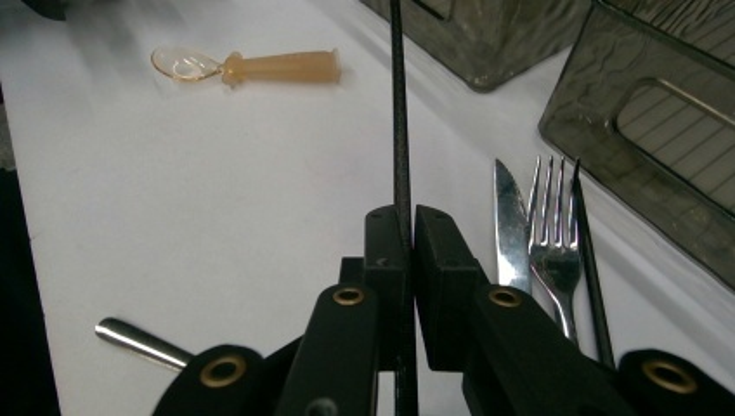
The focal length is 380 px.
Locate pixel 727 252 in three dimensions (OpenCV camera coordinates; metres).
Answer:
(0.145, 0.018, 0.151)

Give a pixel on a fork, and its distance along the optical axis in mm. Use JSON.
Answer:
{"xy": [557, 236], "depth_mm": 176}

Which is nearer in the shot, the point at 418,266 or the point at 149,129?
the point at 418,266

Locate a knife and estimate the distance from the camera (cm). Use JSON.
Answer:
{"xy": [510, 227], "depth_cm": 18.0}

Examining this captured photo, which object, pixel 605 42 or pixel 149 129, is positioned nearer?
pixel 605 42

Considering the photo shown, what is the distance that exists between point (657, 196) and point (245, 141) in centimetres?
21.5

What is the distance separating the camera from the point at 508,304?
2.64 inches

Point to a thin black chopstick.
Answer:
(399,104)

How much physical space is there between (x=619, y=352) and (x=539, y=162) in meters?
0.096

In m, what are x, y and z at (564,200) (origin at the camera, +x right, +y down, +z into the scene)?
(0.098, -0.004, 0.186)

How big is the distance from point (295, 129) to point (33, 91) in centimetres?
21.2

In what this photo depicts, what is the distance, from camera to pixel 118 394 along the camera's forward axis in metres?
0.159

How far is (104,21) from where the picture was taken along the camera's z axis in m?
0.319

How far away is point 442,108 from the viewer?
0.227 m

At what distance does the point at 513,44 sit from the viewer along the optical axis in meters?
0.207

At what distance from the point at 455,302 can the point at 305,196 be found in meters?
0.141

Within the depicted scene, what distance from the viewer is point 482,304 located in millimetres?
67

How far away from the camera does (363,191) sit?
201 millimetres

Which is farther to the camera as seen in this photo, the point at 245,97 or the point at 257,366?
the point at 245,97

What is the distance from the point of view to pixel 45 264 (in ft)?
0.646
